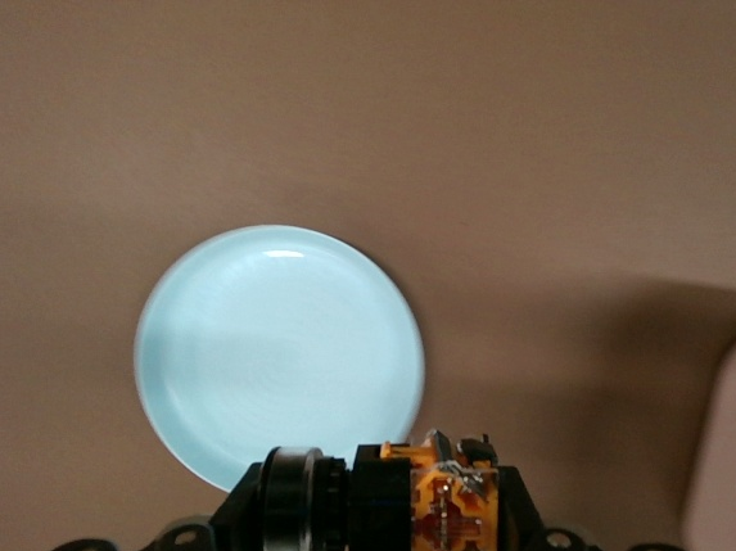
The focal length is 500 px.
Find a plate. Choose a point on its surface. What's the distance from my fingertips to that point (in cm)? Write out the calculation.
Where the fingertips would meet: at (383, 501), depth ≈ 16.4 cm
Plate: at (278, 339), depth ≈ 33.7 cm
Forward = object depth − fingertip depth = 33.7 − 16.4 = 17.3 cm
Right of the fingertips ≈ -8.3 cm
Down from the fingertips ≈ -4.5 cm
Total distance = √(forward² + right² + down²) = √(17.3² + (-8.3)² + (-4.5)²) = 19.7 cm
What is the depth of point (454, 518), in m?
0.136
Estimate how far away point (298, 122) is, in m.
0.325
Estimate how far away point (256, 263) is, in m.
0.328
